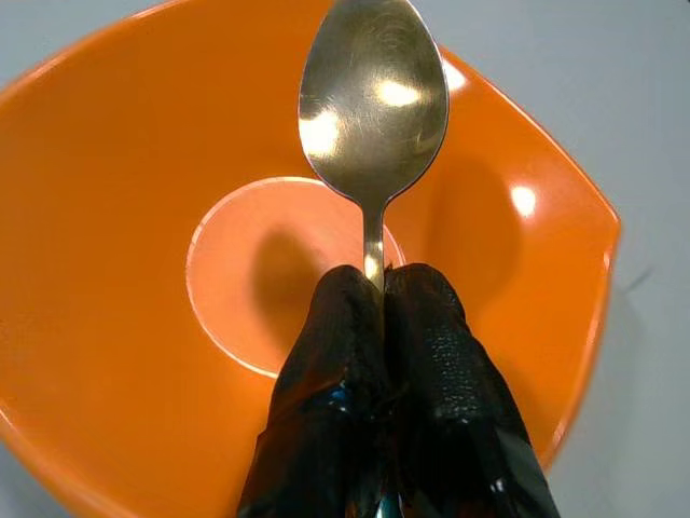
1. Work out whether pixel (261, 328) or the gold-toned metal spoon at (372, 108) is the more distant one.
pixel (261, 328)
2. At what distance from the camera does pixel (571, 414) appear? Measure in centimetres.
about 12.4 cm
3. Is pixel (358, 285) nearer the camera than pixel (271, 299), or is it the reverse?
pixel (358, 285)
4. Quick one: depth of pixel (219, 334)? Measure in centimetres.
about 16.0 cm
5. What distance separates pixel (146, 26) from the camera? Measure in centimetres.
about 13.6 cm
6. Check: pixel (301, 232) nearer than 10 cm to camera?
no
